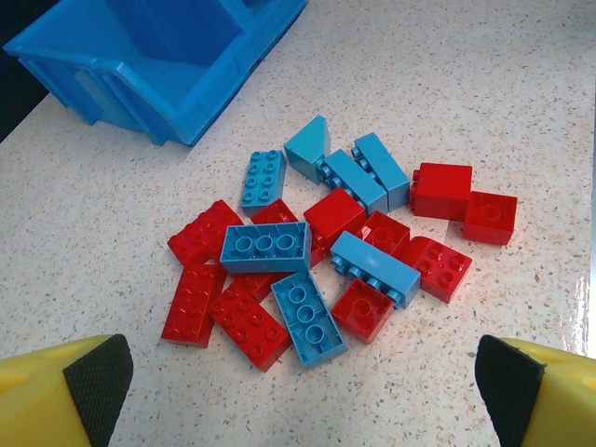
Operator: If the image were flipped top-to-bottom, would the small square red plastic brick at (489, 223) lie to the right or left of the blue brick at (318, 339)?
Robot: Right
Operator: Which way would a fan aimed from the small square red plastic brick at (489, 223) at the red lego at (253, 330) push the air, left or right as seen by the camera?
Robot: Left
